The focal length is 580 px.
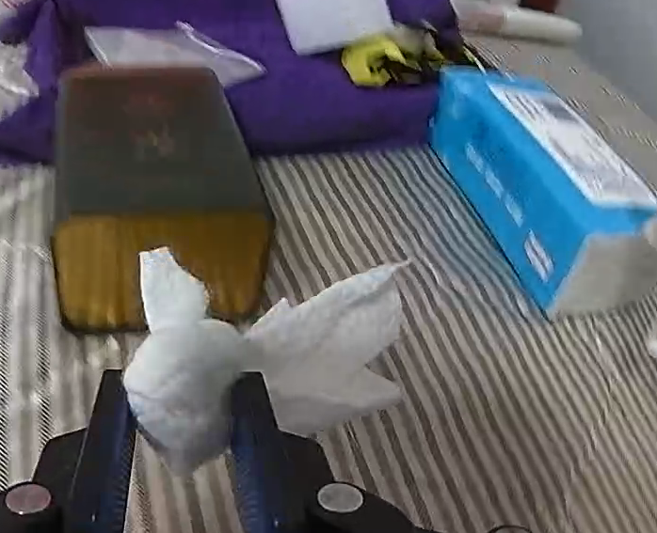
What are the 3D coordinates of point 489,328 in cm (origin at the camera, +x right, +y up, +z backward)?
(7.9, -3.0, -27.3)

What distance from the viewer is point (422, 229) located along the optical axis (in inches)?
12.58

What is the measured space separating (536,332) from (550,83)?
37.4 centimetres

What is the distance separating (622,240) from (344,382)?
183 millimetres

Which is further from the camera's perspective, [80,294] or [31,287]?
[31,287]

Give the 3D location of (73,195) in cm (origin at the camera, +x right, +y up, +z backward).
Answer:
(-8.7, 2.5, -18.4)

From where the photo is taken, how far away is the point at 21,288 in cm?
22.5

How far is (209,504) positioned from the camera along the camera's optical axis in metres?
0.18

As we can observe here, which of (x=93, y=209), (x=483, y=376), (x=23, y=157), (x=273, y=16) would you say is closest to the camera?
(x=93, y=209)

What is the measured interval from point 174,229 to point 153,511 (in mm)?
97

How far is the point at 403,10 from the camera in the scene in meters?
0.48

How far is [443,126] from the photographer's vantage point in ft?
1.17

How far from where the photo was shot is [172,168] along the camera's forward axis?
0.20m

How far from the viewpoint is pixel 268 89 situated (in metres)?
0.38

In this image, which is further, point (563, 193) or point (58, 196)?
point (563, 193)

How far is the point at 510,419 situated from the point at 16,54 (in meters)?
0.41

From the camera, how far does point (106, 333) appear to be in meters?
0.22
